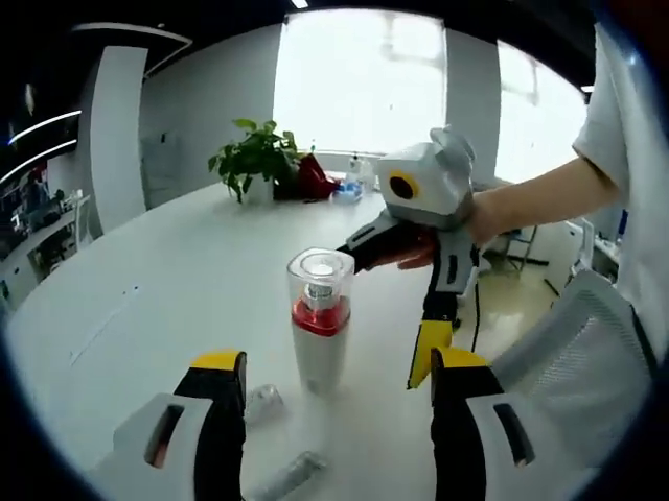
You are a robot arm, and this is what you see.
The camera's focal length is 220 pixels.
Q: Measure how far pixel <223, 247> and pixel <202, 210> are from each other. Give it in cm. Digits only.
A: 40
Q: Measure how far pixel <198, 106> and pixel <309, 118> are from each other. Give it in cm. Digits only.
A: 154
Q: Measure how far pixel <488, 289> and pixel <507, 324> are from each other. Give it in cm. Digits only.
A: 46
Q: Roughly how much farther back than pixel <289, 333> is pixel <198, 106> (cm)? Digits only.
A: 164
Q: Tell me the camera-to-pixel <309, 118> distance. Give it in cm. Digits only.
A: 200
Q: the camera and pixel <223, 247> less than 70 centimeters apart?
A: Yes
